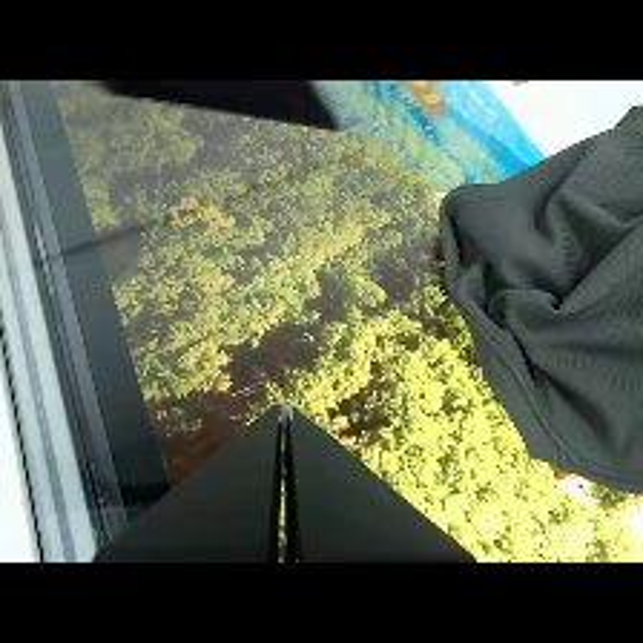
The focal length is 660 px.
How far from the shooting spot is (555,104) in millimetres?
673

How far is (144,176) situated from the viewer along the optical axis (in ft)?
2.113

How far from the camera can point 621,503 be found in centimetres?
45.4

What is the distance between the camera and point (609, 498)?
45.7cm
